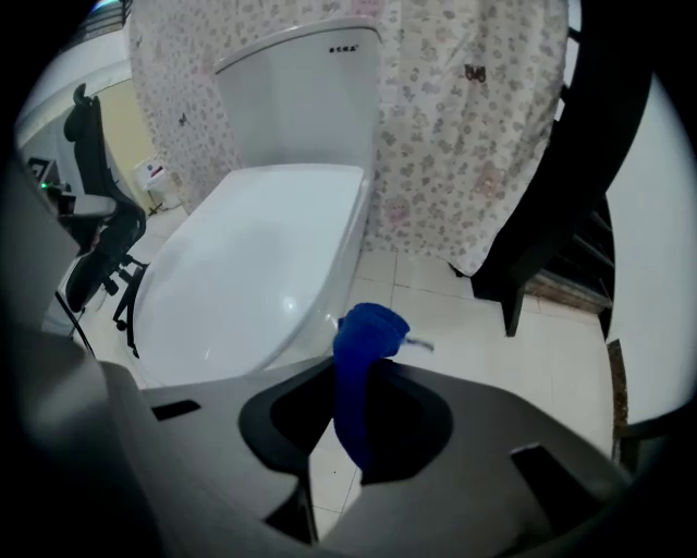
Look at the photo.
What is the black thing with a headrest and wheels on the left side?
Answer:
It is an office chair.
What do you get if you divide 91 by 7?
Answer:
13
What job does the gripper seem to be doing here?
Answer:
It seems to be holding a blue item near a toilet, perhaps to clean it.
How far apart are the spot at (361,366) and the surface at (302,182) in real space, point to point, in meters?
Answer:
0.302 m
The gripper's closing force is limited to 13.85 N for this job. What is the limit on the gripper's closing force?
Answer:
The closing force is limited to 13.85 N.
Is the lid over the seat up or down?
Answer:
Down, closed
